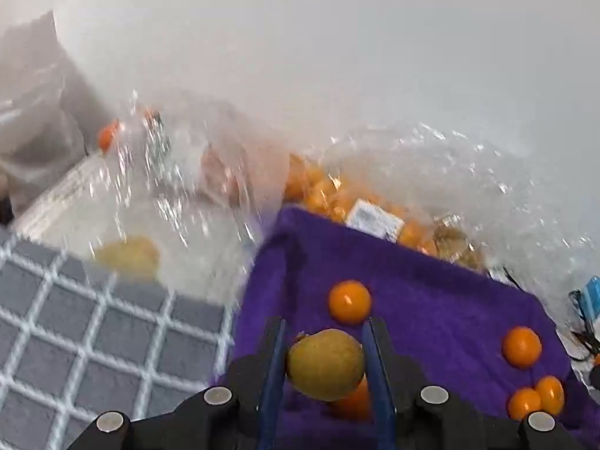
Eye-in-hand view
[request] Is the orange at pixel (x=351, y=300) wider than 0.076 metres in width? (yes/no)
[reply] no
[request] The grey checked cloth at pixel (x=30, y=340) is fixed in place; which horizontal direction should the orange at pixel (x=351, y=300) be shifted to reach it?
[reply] left
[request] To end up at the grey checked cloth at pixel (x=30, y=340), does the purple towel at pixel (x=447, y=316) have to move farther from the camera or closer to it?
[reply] closer
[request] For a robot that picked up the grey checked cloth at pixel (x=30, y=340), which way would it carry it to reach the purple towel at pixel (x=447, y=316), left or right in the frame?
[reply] right
